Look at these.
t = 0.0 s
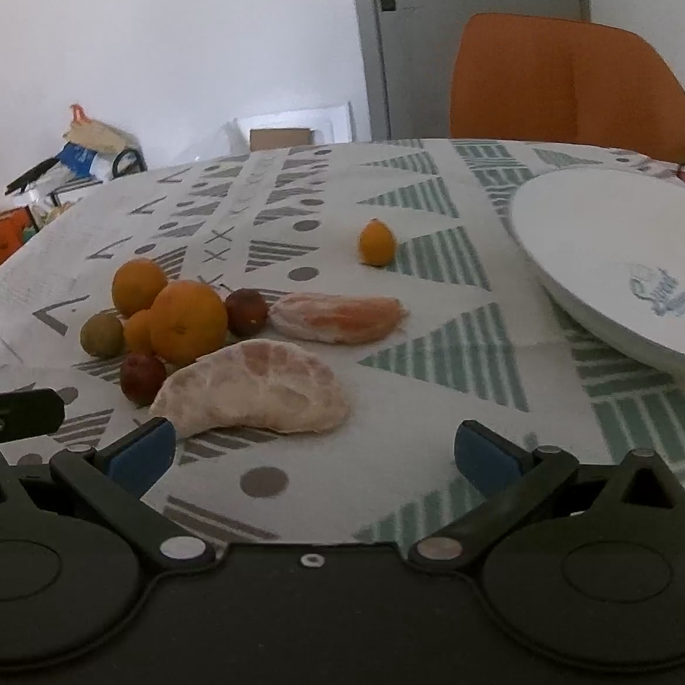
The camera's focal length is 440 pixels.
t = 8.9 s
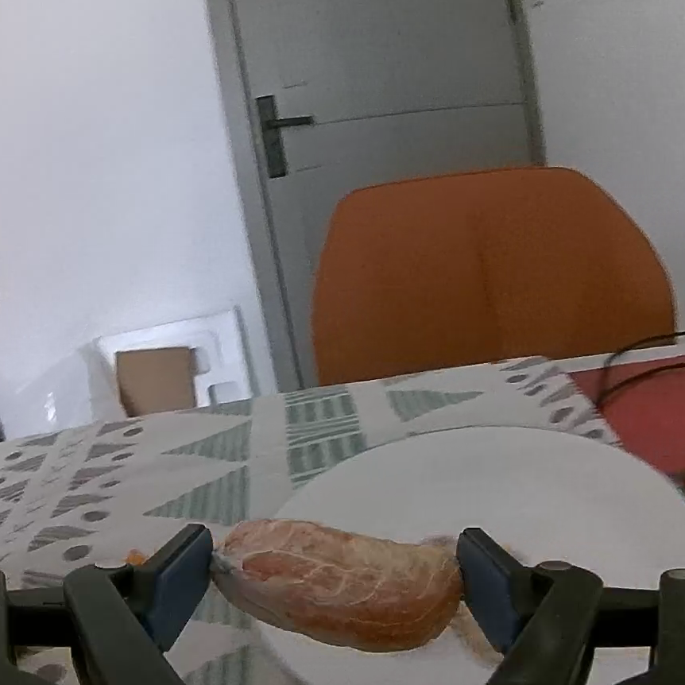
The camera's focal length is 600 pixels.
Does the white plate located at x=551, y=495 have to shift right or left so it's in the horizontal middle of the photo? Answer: left
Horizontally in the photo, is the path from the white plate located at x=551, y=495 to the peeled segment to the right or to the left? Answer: left
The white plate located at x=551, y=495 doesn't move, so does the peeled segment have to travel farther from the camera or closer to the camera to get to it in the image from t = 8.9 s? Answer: farther
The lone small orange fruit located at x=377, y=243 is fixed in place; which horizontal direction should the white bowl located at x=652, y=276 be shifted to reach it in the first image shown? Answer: left
